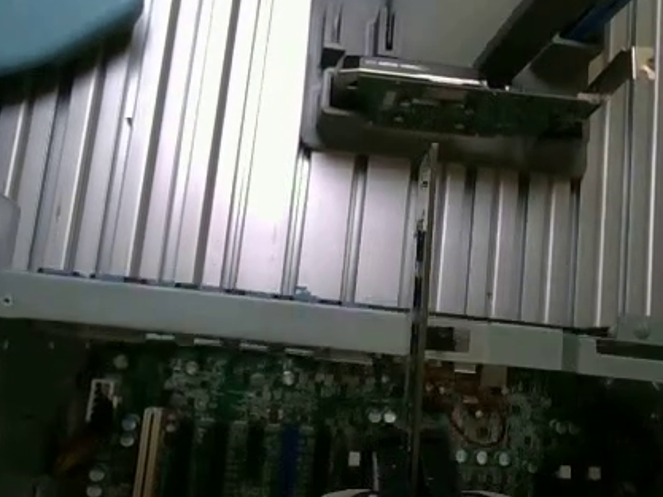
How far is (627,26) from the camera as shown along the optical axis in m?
0.48

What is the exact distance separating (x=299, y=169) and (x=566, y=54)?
0.20 metres

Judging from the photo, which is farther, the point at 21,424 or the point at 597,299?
the point at 597,299

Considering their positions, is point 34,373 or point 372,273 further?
point 372,273

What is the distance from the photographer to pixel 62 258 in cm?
39.2

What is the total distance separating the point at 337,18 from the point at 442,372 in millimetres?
249

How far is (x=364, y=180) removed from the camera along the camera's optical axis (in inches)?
17.05

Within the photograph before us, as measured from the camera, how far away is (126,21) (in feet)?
1.30

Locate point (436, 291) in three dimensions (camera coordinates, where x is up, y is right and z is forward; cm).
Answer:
(-2.9, 7.2, 42.4)

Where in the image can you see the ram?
(422, 300)

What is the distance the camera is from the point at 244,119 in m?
0.43

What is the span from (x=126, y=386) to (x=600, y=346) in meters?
0.27

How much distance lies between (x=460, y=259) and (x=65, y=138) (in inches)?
10.65

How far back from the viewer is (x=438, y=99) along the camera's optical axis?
0.38m

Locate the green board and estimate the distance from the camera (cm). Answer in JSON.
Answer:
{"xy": [264, 413], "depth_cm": 38.2}

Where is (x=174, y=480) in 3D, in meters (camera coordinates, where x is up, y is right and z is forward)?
(-0.137, -0.092, 0.365)

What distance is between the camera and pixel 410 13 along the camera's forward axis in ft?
1.46

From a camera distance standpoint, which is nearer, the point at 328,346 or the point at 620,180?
the point at 328,346

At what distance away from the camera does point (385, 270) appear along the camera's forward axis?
42.3 cm
